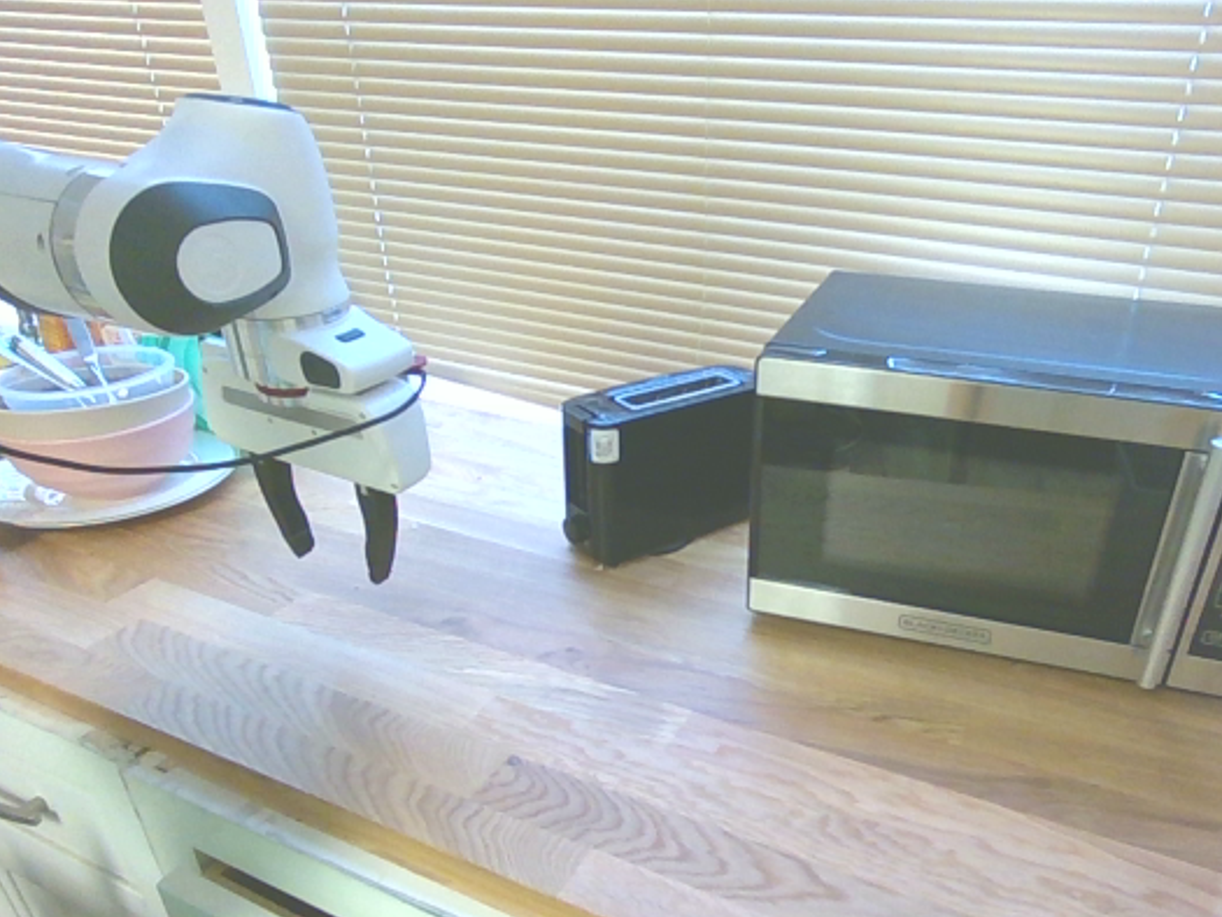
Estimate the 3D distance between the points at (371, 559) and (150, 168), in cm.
30.6
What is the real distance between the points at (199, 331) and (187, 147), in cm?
10.4
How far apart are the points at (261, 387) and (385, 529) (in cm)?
13.4
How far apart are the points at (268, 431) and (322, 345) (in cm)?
11.5
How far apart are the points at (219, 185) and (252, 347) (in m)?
0.12
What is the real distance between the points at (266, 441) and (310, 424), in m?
0.06
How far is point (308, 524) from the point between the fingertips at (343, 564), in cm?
4.7
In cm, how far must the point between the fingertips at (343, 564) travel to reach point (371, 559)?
5.3
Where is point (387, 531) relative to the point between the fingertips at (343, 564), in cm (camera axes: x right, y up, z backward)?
5.1, 2.6, 4.1
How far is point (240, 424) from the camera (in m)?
0.70
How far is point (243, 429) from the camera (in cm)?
70.6
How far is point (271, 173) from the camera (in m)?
0.57
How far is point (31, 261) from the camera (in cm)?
52.7
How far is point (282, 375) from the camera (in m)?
0.63
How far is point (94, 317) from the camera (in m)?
0.55
